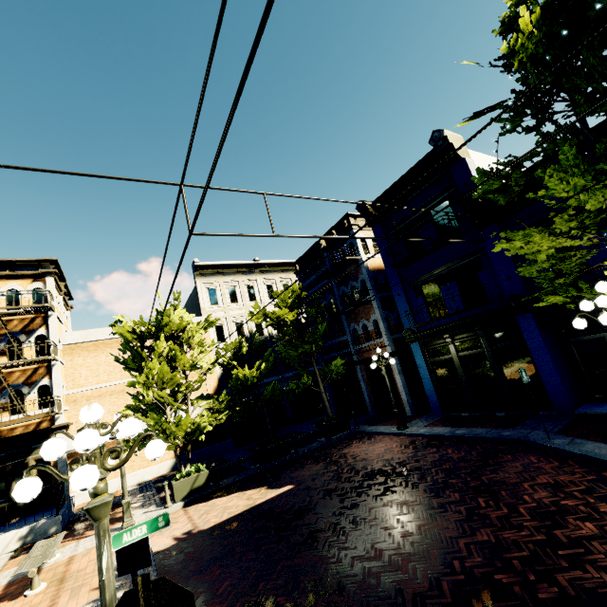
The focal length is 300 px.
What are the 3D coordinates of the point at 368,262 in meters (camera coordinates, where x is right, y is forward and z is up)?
(3.90, 18.22, 2.48)

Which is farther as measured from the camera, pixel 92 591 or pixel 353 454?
pixel 353 454

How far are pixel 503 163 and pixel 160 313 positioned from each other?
41.3ft

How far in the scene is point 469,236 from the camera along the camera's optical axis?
12.5 meters

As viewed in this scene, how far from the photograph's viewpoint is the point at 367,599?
471 centimetres

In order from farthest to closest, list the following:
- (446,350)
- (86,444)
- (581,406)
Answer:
1. (446,350)
2. (581,406)
3. (86,444)

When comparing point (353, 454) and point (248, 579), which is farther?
point (353, 454)

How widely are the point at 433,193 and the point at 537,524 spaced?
40.2 feet

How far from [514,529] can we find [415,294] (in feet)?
34.8

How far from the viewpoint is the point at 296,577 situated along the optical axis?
5680 millimetres

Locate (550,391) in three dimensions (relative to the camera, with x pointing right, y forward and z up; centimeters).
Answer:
(843, 1036, -299)

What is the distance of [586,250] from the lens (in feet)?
22.1

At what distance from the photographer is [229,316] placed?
23688 millimetres

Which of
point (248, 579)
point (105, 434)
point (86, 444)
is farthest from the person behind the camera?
point (248, 579)

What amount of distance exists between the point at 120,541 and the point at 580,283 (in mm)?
9949

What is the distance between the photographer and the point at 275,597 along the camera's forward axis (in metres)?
5.30

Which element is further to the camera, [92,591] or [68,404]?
[68,404]

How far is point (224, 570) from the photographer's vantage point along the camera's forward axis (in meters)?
6.49

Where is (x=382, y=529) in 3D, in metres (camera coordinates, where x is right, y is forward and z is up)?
(1.69, 6.48, -4.83)

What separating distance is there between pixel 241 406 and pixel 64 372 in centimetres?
1081

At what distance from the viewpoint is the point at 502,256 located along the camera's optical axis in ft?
37.0

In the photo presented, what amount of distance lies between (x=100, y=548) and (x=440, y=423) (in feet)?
42.1

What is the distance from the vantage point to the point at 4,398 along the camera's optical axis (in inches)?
543
